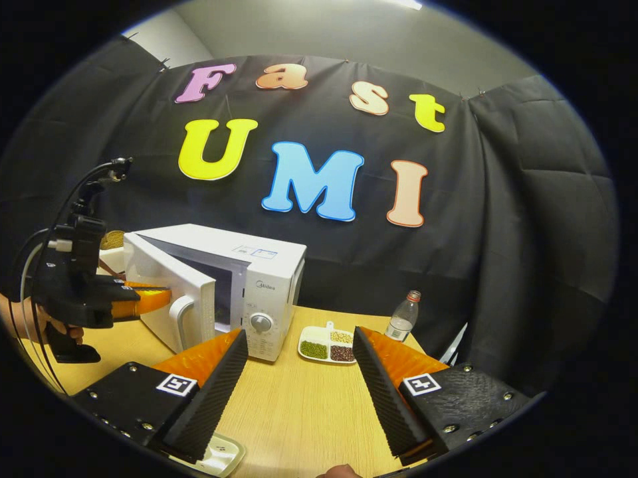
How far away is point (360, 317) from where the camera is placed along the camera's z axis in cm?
68.8

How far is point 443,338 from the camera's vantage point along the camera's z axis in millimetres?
786

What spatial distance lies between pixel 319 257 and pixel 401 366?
0.695 metres

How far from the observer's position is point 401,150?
0.750 metres

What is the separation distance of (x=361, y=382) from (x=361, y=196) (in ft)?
2.193

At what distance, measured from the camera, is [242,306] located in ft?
1.141

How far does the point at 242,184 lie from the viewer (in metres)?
0.747

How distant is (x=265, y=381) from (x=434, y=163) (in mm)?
989

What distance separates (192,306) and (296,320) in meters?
0.414

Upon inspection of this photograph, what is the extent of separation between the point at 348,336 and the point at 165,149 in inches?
42.82

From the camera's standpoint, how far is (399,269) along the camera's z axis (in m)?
0.779

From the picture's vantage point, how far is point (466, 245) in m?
0.750

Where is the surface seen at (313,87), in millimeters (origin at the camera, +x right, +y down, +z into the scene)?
(-6, -761, 721)

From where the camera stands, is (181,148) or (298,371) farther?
(181,148)

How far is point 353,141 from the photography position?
746 mm

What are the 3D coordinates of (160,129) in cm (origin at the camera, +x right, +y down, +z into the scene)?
(-72.5, -59.8, 66.4)

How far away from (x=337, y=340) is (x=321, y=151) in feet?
2.365

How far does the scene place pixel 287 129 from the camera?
732mm

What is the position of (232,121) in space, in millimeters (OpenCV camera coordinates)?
(-345, -561, 711)

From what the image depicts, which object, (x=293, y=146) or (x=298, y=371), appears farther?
(x=293, y=146)
